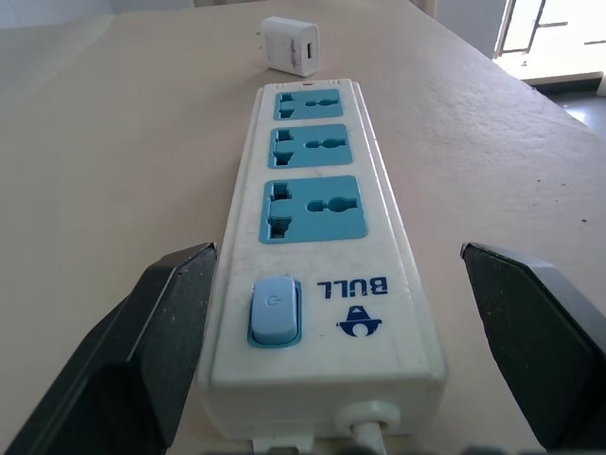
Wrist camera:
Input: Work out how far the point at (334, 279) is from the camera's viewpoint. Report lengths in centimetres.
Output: Around 9.6 centimetres.
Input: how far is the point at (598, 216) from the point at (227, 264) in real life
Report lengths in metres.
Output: That's roughly 0.154 metres.
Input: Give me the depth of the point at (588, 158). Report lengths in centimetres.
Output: The point at (588, 158) sits about 18.7 centimetres away.
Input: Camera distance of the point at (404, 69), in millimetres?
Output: It's about 297 millimetres away.
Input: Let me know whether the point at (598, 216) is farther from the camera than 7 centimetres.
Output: Yep.
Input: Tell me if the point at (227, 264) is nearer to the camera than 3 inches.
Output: Nope.
